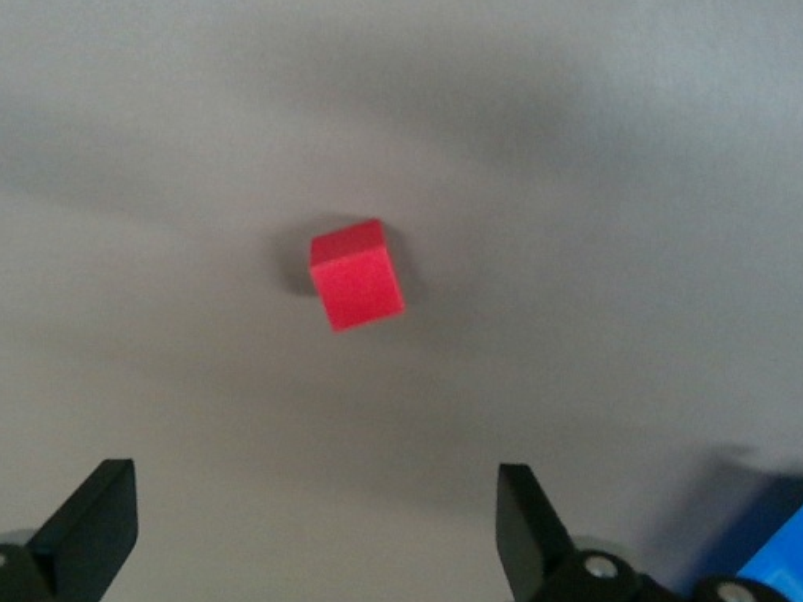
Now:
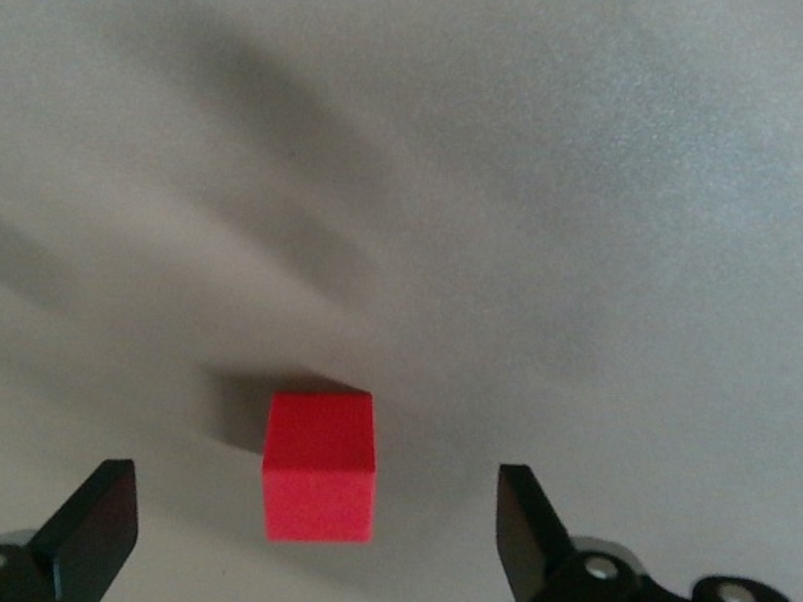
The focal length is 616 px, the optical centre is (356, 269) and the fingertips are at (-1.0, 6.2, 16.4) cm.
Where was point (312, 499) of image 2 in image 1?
[350, 277]
